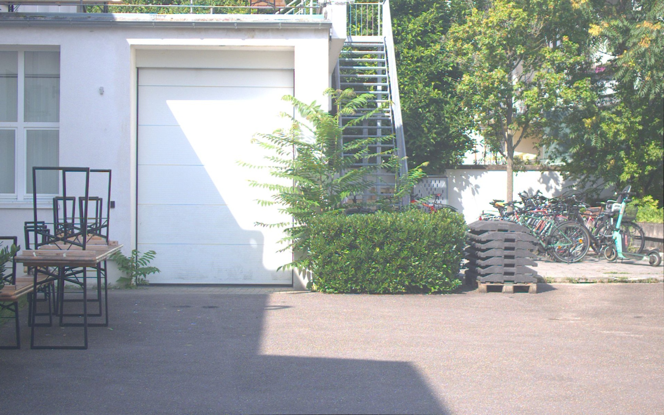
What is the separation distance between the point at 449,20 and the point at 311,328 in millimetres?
17904

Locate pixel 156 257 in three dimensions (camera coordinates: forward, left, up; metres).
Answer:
(18.33, 2.69, -0.83)

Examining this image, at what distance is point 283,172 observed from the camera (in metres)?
18.4

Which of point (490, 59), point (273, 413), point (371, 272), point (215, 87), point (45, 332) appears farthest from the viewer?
point (490, 59)

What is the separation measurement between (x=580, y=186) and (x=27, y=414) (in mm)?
23453

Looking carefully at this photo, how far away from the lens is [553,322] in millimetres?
13690

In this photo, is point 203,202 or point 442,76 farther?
point 442,76

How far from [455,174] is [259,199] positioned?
11573 mm

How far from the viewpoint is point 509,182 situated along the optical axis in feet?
96.1

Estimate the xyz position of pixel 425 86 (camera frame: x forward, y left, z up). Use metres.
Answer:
(28.67, -2.31, 2.79)

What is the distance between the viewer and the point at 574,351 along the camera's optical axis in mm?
10847

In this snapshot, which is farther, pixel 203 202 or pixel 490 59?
pixel 490 59

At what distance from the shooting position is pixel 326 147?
17632 mm

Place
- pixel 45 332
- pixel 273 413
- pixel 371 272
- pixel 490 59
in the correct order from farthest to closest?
pixel 490 59, pixel 371 272, pixel 45 332, pixel 273 413

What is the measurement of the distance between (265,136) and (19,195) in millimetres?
3856

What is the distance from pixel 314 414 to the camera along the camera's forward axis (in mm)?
7601

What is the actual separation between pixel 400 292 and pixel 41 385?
790 cm

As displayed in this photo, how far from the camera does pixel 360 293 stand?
1592cm

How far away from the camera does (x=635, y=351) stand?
11.0 meters

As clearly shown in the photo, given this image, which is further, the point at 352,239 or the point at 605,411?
the point at 352,239

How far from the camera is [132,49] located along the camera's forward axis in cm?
1770

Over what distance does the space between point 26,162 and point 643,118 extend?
516 inches

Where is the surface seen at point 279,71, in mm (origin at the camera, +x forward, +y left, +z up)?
(18464, 775, 2047)
